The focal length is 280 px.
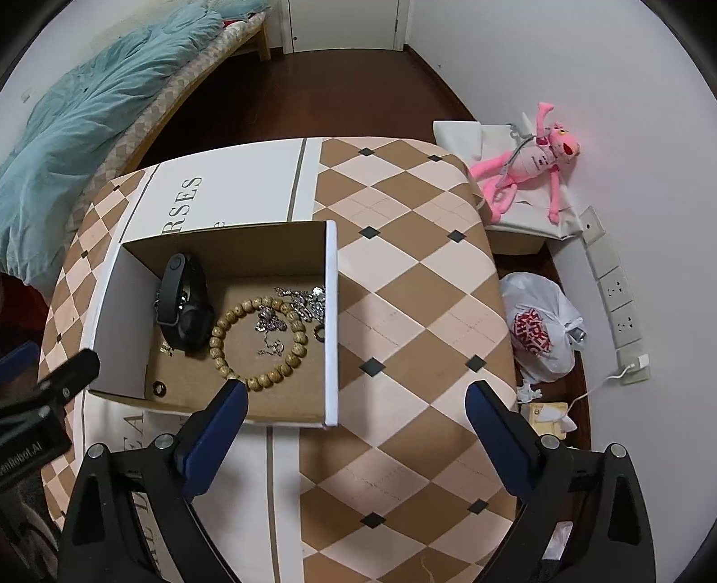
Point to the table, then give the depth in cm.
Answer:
[402, 278], 23.3 cm

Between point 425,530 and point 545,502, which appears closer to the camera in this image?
point 545,502

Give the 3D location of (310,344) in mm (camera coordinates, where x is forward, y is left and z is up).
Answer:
(206, 36, -40)

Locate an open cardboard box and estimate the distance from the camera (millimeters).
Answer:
(330, 323), 141 millimeters

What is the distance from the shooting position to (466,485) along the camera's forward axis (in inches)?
6.44

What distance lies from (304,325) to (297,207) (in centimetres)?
12.2

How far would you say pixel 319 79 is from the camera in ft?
4.188

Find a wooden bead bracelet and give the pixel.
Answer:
(258, 343)

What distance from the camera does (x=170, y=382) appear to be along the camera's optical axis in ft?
0.611

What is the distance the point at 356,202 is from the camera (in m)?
0.267

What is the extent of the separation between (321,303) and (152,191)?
291mm

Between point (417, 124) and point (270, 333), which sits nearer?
point (270, 333)

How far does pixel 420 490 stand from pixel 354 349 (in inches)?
4.80

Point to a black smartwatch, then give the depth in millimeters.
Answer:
(185, 309), 182 millimeters

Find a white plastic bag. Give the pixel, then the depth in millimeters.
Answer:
[542,328], 488 millimeters

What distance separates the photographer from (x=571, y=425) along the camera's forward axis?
1.514 feet

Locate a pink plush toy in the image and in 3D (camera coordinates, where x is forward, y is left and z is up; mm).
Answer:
(534, 166), at (575, -465, 339)

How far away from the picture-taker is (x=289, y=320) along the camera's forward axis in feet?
0.679

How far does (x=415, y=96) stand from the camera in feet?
3.970

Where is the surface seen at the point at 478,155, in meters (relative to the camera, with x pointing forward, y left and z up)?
(0.696, -0.351, 0.403)

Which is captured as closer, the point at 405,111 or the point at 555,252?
the point at 555,252

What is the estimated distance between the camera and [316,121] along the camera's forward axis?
3.480 ft

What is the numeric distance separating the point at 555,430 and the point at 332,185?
0.701 m
